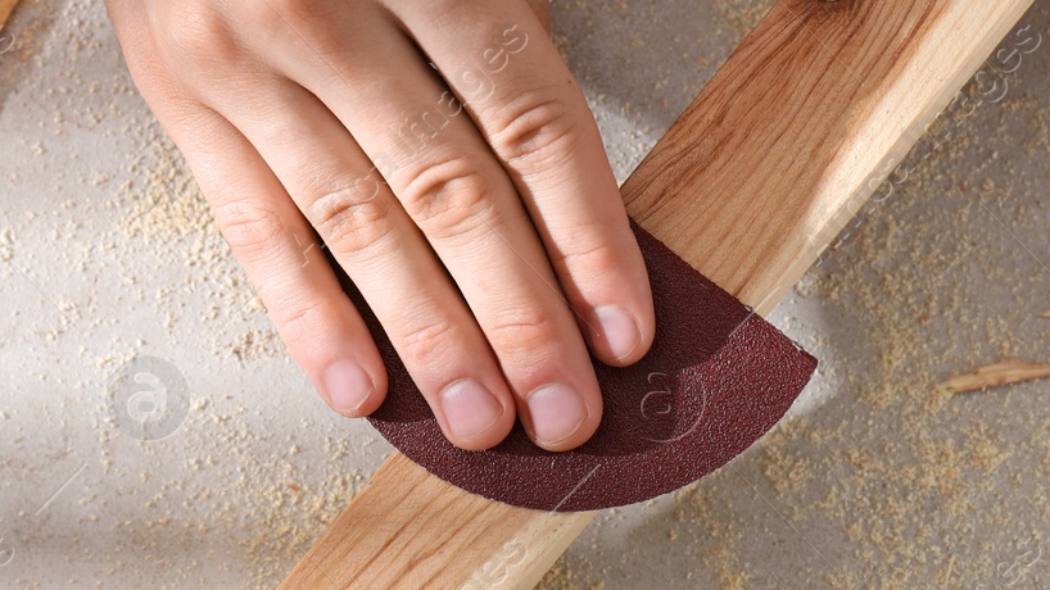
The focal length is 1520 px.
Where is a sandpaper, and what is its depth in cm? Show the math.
Pixel: (642, 405)
Endpoints: (412, 458), (811, 355)
Span in the image = sqrt((811 - 412)^2 + (458 - 355)^2) = 412 px
Physical span ≈ 7.9 cm
Distance from the camera = focal length * physical span / span in the image = 1520 * 7.9 / 412 = 29.1 cm
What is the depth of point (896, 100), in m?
0.299
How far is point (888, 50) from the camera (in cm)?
30.0
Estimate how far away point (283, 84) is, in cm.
31.1
